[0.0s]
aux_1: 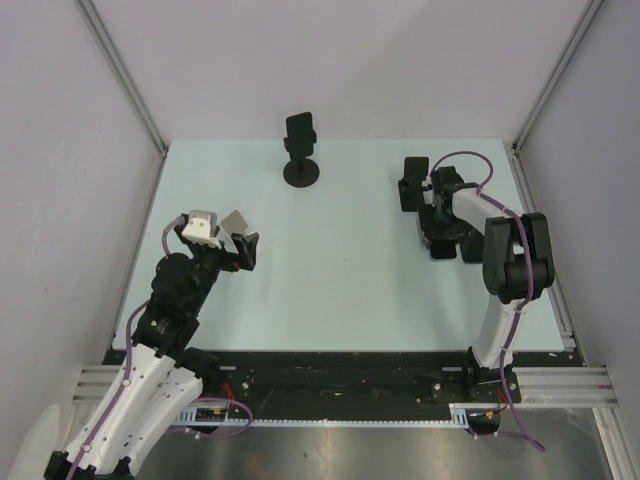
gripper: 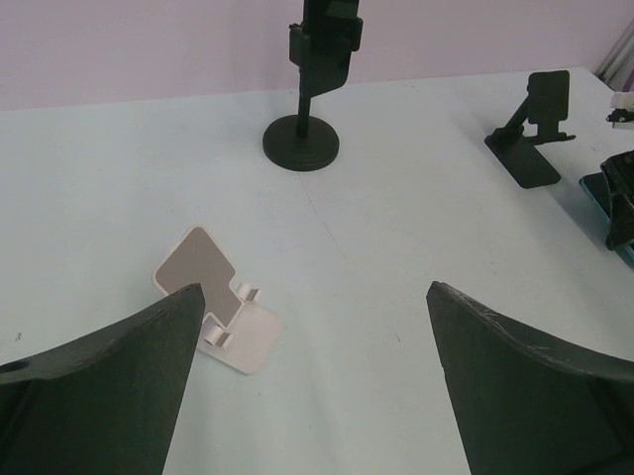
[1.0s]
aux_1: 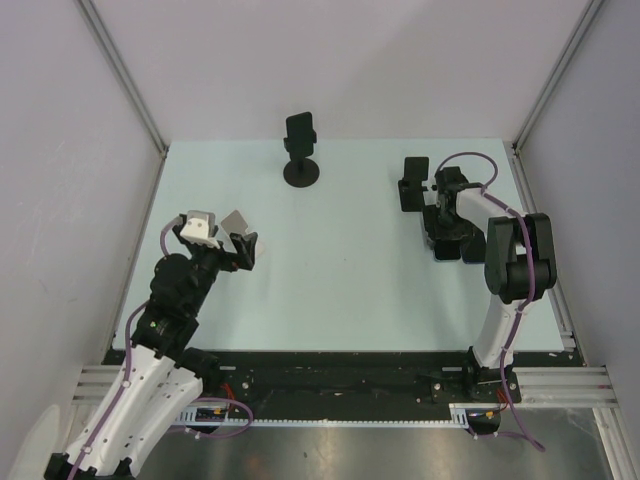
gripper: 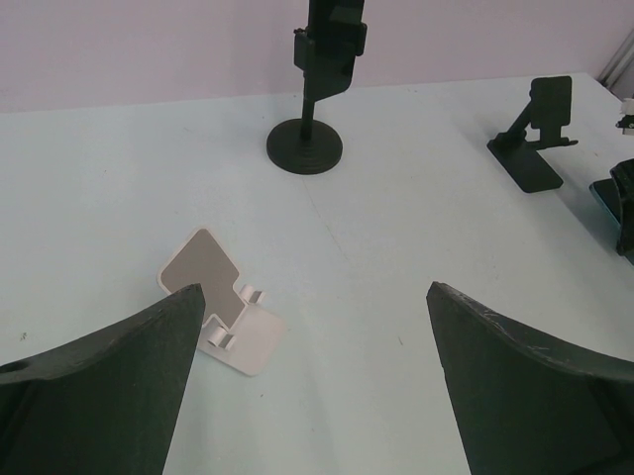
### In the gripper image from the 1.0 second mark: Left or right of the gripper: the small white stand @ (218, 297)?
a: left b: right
a

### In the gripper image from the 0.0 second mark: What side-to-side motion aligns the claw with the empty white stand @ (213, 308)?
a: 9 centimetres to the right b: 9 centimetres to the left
b

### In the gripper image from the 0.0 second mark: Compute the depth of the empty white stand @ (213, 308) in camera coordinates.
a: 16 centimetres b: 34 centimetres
b

